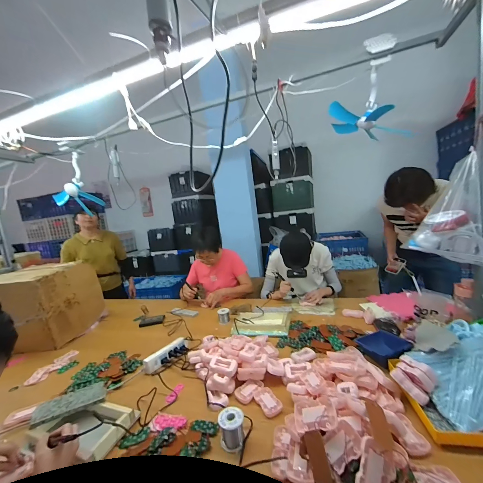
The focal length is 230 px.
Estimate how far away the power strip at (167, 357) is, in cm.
91.4
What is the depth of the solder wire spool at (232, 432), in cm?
56.3
